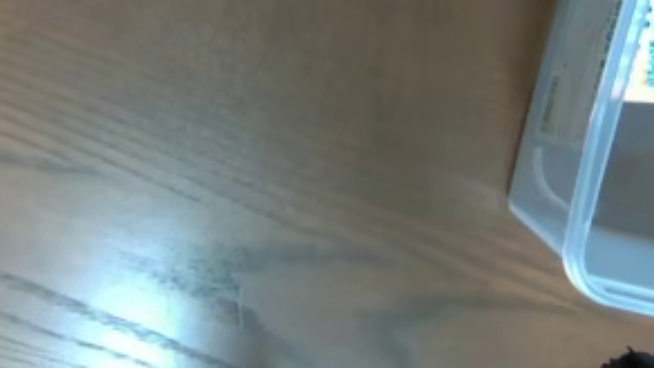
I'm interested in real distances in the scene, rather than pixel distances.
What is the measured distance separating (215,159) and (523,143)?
0.492 ft

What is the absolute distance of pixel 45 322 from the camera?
1.174 feet

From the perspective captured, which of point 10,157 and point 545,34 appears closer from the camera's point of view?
point 10,157

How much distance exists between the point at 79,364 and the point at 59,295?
38mm

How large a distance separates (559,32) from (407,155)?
0.309ft

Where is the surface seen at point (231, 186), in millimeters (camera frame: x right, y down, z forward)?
(-48, 1, 356)

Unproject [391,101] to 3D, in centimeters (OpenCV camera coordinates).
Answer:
(3.1, -4.1, 35.8)

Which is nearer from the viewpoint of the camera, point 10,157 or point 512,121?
point 10,157

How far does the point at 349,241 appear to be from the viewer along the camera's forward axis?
1.209 ft

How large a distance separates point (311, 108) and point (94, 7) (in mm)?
115

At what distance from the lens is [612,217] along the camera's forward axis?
38.2cm

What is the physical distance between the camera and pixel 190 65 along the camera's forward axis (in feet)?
1.126

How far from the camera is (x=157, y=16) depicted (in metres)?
0.337

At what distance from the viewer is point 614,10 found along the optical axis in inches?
11.97

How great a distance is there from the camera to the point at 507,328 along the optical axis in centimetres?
38.7

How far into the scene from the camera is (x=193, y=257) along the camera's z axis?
0.361 metres

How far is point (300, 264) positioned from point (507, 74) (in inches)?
5.44

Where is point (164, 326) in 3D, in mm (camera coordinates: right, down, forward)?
(-83, 72, 366)

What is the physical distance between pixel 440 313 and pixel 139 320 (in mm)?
153

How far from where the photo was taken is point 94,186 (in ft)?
1.143
